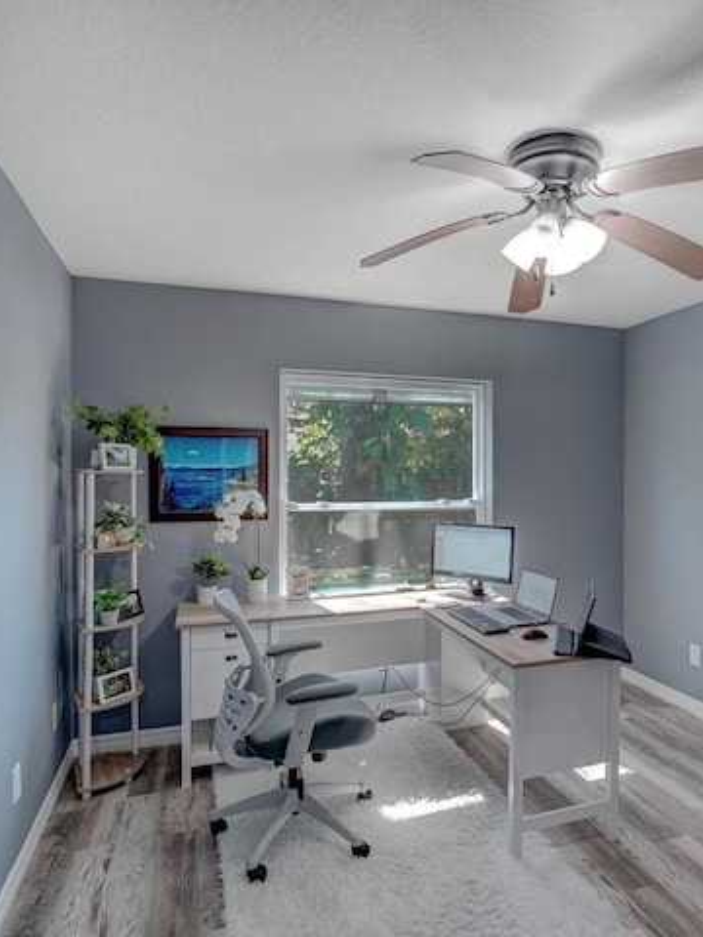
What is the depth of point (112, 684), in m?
3.027
